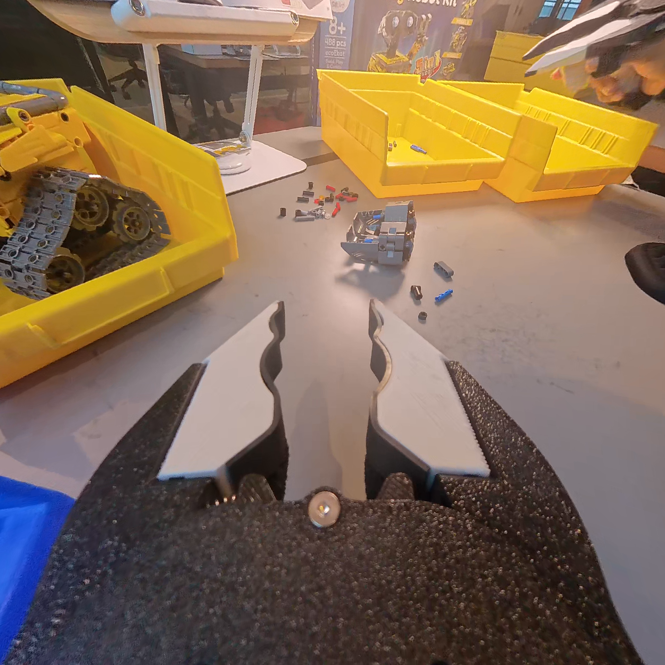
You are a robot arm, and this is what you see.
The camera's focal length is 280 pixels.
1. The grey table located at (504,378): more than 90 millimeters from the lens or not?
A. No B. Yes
B
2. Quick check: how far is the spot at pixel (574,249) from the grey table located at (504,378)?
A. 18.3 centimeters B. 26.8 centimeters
B
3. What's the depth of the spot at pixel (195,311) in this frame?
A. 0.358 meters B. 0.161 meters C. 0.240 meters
C
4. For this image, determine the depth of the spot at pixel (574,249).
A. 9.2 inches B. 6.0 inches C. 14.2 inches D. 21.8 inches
C
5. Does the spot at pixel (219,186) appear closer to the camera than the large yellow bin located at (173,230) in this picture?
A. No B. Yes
B
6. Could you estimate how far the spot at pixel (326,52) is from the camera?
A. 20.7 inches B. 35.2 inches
A
